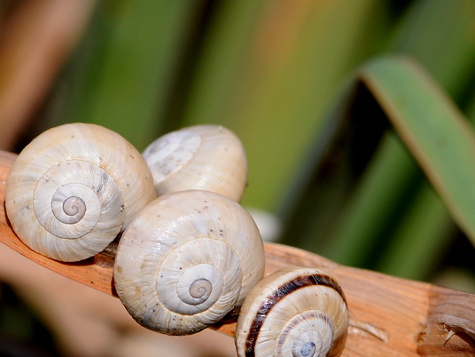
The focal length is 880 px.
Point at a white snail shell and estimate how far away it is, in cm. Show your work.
Pixel: (76, 191)
Opposite edges: (14, 228), (138, 152)
Span in pixels = √((138 − 14)² + (228 − 152)²) = 145 px
Physical span ≈ 1.4 cm
Depth = focal length × physical span / span in pixels = 880 × 1.4 / 145 = 8.5 cm
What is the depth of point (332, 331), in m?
0.082
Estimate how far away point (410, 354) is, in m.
0.084
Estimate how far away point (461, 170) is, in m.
0.091
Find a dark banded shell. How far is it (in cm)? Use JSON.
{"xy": [291, 326], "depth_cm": 8.5}
